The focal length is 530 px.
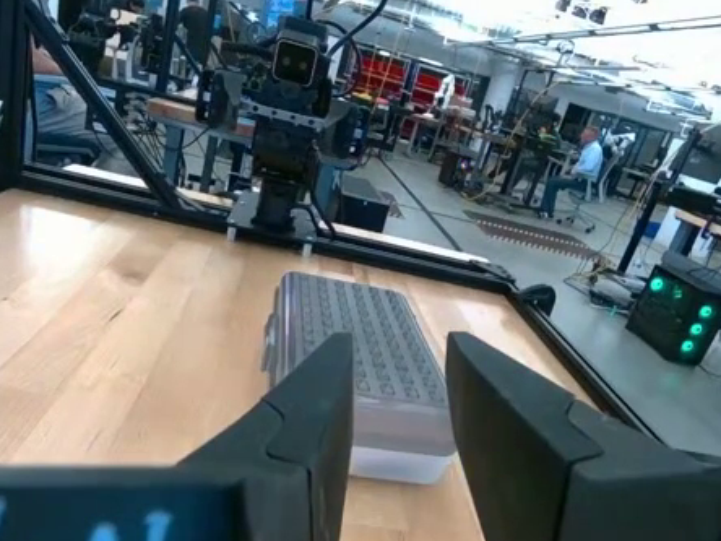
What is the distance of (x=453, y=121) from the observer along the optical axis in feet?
17.228

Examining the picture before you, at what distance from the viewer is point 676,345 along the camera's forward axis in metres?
3.269

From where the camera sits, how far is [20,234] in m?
0.560

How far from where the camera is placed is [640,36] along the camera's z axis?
16.154ft

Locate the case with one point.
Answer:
[358, 366]

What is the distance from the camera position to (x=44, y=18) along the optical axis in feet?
2.143

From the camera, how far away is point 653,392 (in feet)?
9.071

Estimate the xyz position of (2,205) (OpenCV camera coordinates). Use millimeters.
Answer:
(-434, -79, 624)

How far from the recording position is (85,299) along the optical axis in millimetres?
470

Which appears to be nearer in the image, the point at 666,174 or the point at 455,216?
the point at 666,174

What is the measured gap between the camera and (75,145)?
2.238 m

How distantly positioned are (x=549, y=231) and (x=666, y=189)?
1.475 metres

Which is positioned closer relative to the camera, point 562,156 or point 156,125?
point 156,125

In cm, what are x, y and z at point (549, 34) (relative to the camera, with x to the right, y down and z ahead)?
(183.9, -229.0, 507.9)

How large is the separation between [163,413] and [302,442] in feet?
1.082

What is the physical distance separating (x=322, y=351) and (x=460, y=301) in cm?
66.2

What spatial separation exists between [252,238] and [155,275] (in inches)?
8.23

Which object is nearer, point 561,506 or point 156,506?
point 156,506
